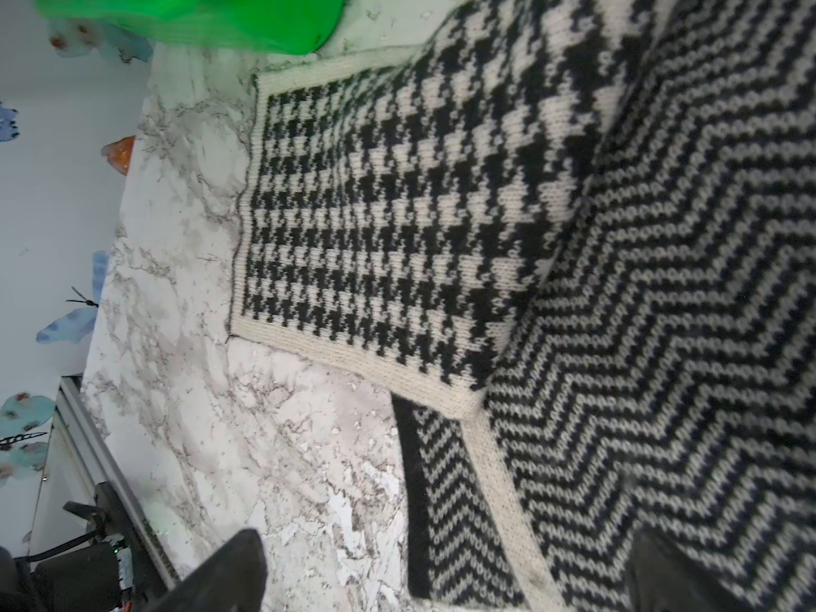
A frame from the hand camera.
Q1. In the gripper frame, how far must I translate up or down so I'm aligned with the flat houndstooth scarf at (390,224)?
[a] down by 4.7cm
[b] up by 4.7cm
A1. b

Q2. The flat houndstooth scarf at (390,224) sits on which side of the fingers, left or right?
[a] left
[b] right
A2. a

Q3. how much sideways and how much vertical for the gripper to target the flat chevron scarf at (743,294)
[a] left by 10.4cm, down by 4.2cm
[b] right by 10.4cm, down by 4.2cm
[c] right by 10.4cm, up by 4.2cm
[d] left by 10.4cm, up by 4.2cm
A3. c

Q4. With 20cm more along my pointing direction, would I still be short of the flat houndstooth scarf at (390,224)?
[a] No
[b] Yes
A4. a

